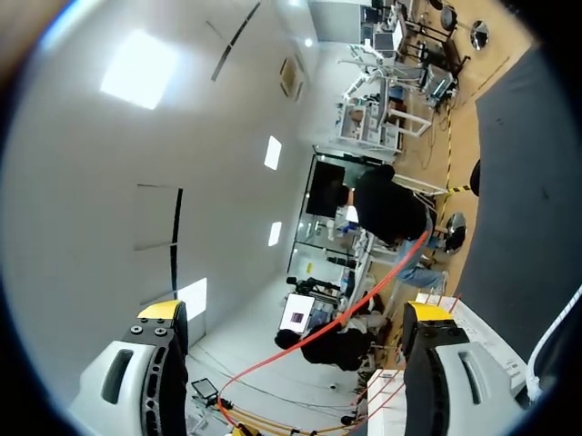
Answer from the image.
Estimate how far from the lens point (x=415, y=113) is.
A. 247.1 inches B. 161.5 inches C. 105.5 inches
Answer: C
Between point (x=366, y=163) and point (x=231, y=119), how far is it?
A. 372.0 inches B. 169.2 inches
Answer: B
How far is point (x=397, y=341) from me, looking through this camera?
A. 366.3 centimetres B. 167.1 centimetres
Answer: B
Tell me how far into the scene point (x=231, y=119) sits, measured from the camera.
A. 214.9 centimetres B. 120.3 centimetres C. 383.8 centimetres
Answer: A
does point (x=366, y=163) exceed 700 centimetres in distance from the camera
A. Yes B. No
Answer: B
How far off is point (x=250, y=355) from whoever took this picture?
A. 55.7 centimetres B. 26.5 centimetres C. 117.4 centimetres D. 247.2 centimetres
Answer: D
